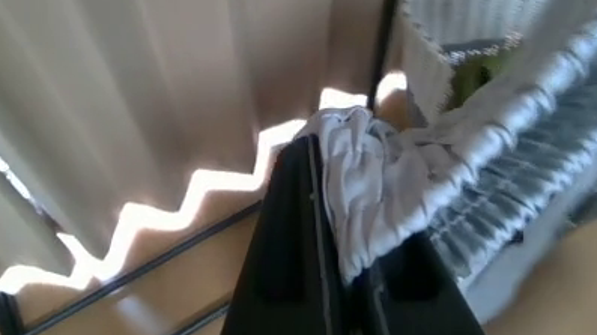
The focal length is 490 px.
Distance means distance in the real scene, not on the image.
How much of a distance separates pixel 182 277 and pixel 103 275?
0.164 metres

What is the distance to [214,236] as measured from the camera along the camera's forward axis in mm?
1064

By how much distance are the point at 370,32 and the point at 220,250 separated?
0.564m

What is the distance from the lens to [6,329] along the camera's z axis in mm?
919

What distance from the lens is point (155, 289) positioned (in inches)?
39.30

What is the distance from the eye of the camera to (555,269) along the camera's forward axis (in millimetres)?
1042

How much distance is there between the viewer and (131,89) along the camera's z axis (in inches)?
30.25

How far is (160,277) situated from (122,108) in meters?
0.399

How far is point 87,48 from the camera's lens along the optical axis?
2.180 ft

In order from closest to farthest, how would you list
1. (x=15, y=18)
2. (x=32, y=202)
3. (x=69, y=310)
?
(x=15, y=18) < (x=32, y=202) < (x=69, y=310)

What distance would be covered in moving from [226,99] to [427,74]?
35.8 cm

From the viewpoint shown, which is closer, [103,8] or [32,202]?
[103,8]

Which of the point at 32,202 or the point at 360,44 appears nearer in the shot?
the point at 32,202

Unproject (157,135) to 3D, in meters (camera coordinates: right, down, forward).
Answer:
(-0.256, -0.058, 0.880)

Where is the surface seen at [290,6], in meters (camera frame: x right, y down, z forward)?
(-0.015, -0.289, 0.882)

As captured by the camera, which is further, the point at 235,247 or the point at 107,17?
the point at 235,247

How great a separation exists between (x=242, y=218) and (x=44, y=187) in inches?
16.67

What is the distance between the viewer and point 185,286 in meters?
1.002

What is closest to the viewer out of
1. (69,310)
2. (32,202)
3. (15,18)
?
(15,18)

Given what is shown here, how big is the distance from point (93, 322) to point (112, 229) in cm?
18.7

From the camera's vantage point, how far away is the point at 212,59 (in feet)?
2.675

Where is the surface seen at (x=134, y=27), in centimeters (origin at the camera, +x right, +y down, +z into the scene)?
(-24.2, -20.6, 71.7)

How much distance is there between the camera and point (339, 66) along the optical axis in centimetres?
108.7
